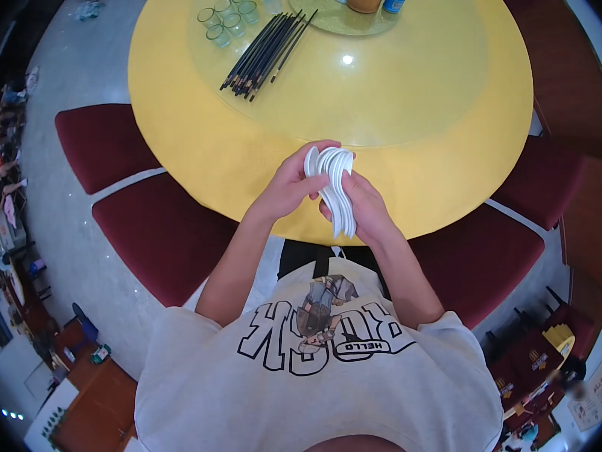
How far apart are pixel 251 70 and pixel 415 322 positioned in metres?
0.667

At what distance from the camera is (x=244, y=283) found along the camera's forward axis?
36.5 centimetres

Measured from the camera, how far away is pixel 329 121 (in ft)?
1.738

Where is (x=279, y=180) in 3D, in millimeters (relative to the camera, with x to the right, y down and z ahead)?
(-30, -62, 311)

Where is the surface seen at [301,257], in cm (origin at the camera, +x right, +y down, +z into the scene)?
(0.2, 8.9, 65.3)

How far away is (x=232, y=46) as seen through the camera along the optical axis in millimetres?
475

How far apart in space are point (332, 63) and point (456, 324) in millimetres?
631

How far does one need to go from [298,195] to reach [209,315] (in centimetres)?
24.5

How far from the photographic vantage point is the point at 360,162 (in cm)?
54.8

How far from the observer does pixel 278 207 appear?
1.011ft

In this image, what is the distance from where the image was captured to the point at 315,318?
0.325 meters

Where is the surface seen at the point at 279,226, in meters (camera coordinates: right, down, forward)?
(-0.058, 0.001, 0.632)

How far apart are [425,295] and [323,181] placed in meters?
0.245

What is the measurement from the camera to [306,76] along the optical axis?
1.629ft

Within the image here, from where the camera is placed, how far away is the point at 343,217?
335mm

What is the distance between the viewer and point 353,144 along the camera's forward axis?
54.3 cm
